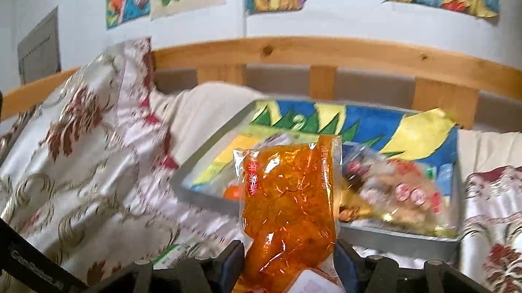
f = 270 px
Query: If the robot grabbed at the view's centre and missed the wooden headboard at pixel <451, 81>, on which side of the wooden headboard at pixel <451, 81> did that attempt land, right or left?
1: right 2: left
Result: 2: left
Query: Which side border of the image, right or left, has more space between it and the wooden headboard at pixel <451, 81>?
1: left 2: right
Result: 1: left
